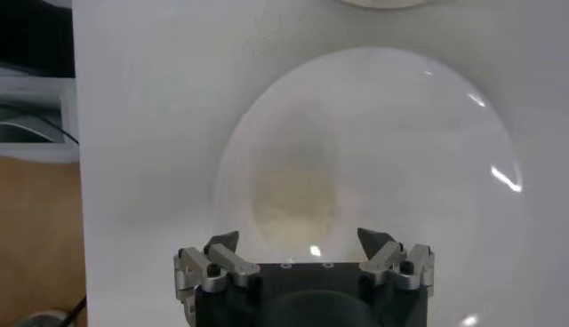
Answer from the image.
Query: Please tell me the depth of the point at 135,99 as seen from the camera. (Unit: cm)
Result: 28.3
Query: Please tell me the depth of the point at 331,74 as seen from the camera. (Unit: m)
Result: 0.275
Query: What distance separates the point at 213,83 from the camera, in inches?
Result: 11.4
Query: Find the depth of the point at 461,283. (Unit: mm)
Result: 314
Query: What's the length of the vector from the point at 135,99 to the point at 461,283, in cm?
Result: 38.8
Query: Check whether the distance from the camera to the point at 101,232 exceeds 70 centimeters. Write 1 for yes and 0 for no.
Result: 0
